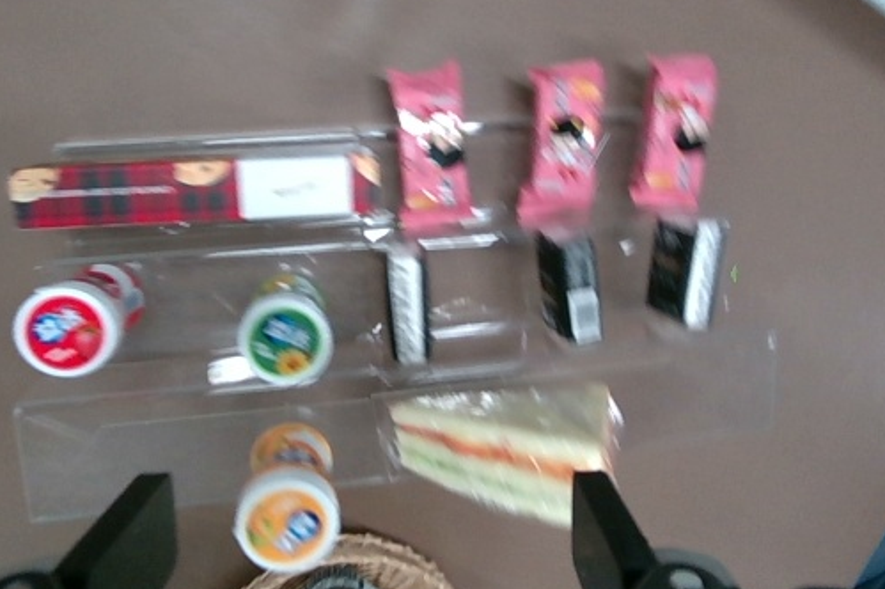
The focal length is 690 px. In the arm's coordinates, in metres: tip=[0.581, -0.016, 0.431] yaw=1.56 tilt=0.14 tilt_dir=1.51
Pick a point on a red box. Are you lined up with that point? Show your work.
Red box: pixel (194, 190)
Going straight down, the gripper lands at: (343, 241)
Offset right in the picture ≈ -0.100 m
Offset up in the picture ≈ 0.052 m
Picture right, in the arm's axes = (cos(yaw), sin(yaw)) = (cos(1.56), sin(1.56)) = (0.011, 1.000)
Picture up, in the arm's axes = (-sin(yaw), cos(yaw)) = (-1.000, 0.011)
Move = offset right · picture right + offset up · picture up = -0.100 · (0.011, 1.000) + 0.052 · (-1.000, 0.011) = (-0.053, -0.099) m
Goal = tip + move = (0.581, -0.016) + (-0.053, -0.099) = (0.528, -0.115) m
Length of the move = √((-0.053)² + (-0.099)²) = 0.112 m
Lined up (within 0.02 m)? 0.112 ≥ 0.02, so no
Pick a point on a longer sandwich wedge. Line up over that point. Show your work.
Longer sandwich wedge: pixel (504, 442)
Going straight down, the gripper lands at: (343, 241)
Offset right in the picture ≈ 0.086 m
Offset up in the picture ≈ -0.097 m
Picture right, in the arm's axes = (cos(yaw), sin(yaw)) = (cos(1.56), sin(1.56)) = (0.011, 1.000)
Picture up, in the arm's axes = (-sin(yaw), cos(yaw)) = (-1.000, 0.011)
Move = offset right · picture right + offset up · picture up = 0.086 · (0.011, 1.000) + (-0.097) · (-1.000, 0.011) = (0.098, 0.085) m
Goal = tip + move = (0.581, -0.016) + (0.098, 0.085) = (0.679, 0.069) m
Length of the move = √(0.098² + 0.085²) = 0.130 m
Lined up to begin with (within 0.02 m)? 0.130 ≥ 0.02, so no
